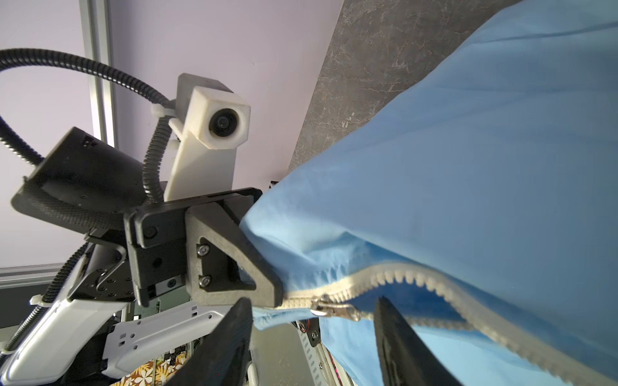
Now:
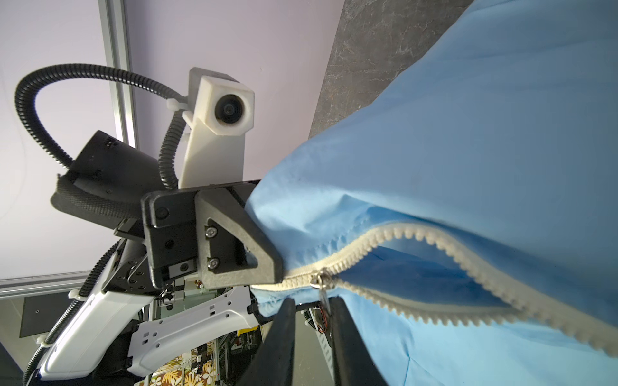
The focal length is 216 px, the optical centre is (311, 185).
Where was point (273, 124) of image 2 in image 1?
[263, 121]
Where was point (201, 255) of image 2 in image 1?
[192, 272]
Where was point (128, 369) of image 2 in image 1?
[103, 371]
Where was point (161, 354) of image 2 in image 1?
[139, 356]
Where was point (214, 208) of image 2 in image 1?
[207, 228]
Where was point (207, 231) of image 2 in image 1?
[199, 249]
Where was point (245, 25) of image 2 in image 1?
[238, 18]
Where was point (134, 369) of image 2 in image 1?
[109, 371]
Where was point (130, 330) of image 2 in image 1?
[105, 331]
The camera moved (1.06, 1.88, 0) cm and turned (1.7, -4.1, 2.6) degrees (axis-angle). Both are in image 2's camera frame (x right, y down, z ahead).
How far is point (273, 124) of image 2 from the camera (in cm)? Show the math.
Match in image 1: (263, 121)
Lens distortion: small
Corrected for the turn = (263, 121) rotated by (-1.7, 4.1, -2.6) degrees = (277, 131)
Shift in y = 131 - 124 = 7 px, too small to triangulate
Estimated depth ≈ 56.5 cm
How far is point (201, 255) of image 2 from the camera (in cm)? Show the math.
Match in image 1: (192, 272)
Lens distortion: small
Corrected for the turn = (192, 272) rotated by (-1.7, 4.1, -2.6) degrees = (214, 281)
Shift in y = 281 - 255 = 26 px
Pixels from centre = 281 - 185 = 96 px
Depth = (focal length · move down - pixels from centre · move ahead) / shift = (216 · 1.88 - 96 · 0) / 26 = (406.08 - 0) / 26 = 406.08 / 26 = 15.6 cm
